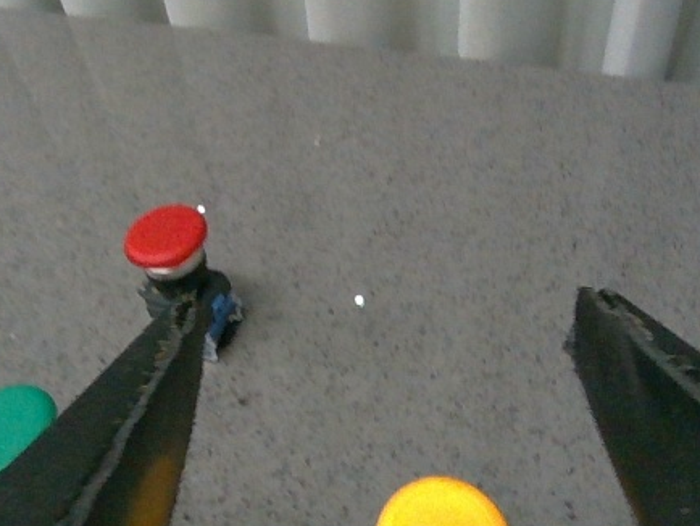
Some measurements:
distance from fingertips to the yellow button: 11.4 centimeters
